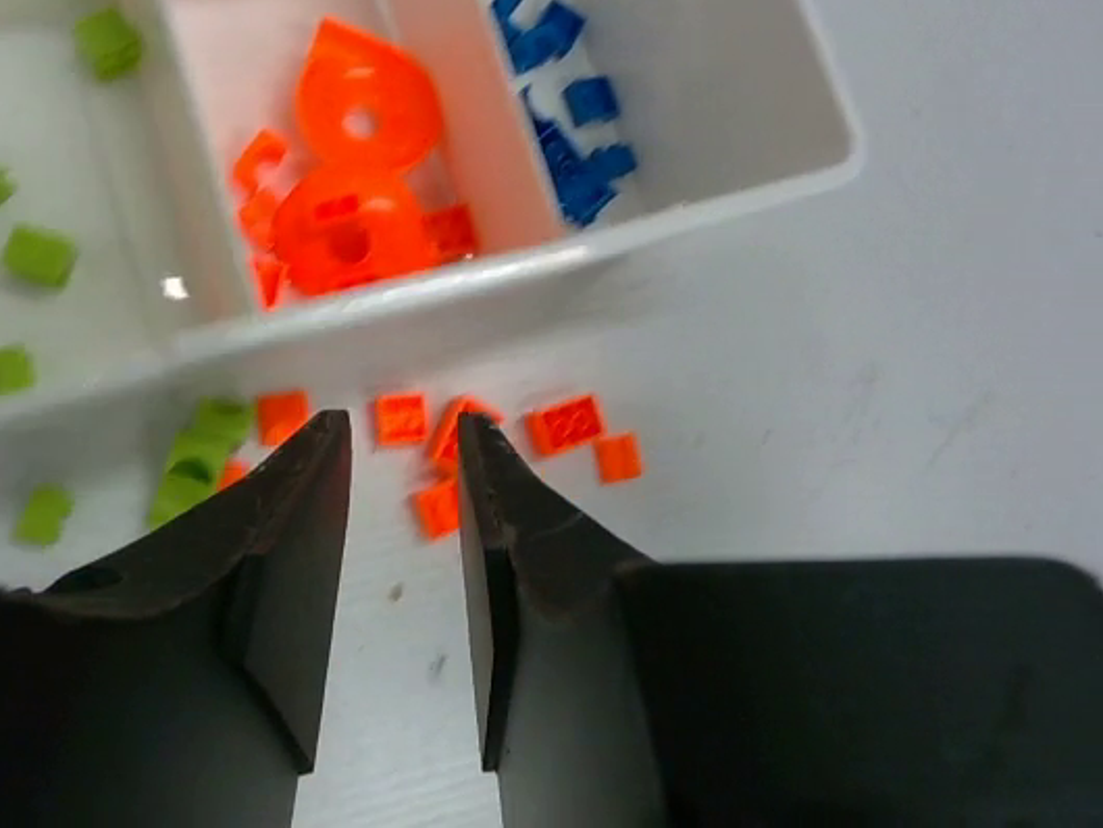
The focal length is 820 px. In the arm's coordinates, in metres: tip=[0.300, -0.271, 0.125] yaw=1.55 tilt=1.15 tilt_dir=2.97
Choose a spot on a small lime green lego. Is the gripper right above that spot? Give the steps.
Small lime green lego: pixel (111, 46)
Spot straight below the gripper: (308, 473)
Error right in the image: about -0.068 m
Error up in the image: about 0.125 m
Image right, in the arm's axes = (cos(yaw), sin(yaw)) = (cos(1.55), sin(1.55)) = (0.021, 1.000)
Image up, in the arm's axes = (-sin(yaw), cos(yaw)) = (-1.000, 0.021)
Move = error right * image right + error up * image up = -0.068 * (0.021, 1.000) + 0.125 * (-1.000, 0.021) = (-0.126, -0.065) m
Goal = tip + move = (0.300, -0.271) + (-0.126, -0.065) = (0.174, -0.336) m
Distance to move = sqrt((-0.126)^2 + (-0.065)^2) = 0.142 m
Lined up (within 0.02 m)? 0.142 >= 0.02, so no
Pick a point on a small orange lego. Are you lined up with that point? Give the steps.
Small orange lego: pixel (281, 412)
Spot straight below the gripper: (308, 473)
Error right in the image: about -0.008 m
Error up in the image: about 0.019 m
Image right, in the arm's axes = (cos(yaw), sin(yaw)) = (cos(1.55), sin(1.55)) = (0.021, 1.000)
Image up, in the arm's axes = (-sin(yaw), cos(yaw)) = (-1.000, 0.021)
Move = error right * image right + error up * image up = -0.008 * (0.021, 1.000) + 0.019 * (-1.000, 0.021) = (-0.019, -0.008) m
Goal = tip + move = (0.300, -0.271) + (-0.019, -0.008) = (0.281, -0.279) m
Distance to move = sqrt((-0.019)^2 + (-0.008)^2) = 0.021 m
Lined up (within 0.02 m)? 0.021 >= 0.02, so no
